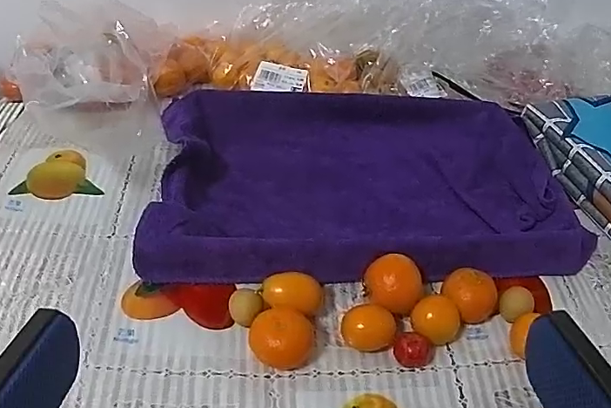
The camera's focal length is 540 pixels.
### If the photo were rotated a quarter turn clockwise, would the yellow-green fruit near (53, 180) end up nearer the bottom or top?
top

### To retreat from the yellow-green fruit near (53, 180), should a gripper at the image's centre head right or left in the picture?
right

